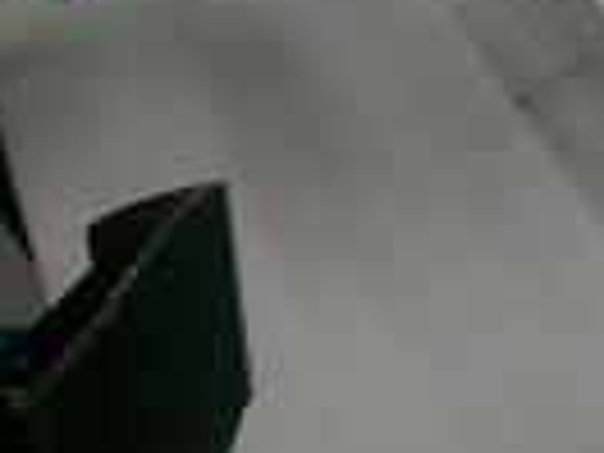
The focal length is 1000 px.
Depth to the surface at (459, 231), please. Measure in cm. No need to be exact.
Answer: 25 cm
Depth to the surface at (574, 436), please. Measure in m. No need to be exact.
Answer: 0.20 m
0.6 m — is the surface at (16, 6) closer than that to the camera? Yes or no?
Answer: Yes
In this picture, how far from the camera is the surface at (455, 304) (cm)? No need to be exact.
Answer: 24 cm
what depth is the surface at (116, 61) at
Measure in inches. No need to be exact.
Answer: 15 in
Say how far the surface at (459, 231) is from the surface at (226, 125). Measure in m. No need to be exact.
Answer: 0.10 m
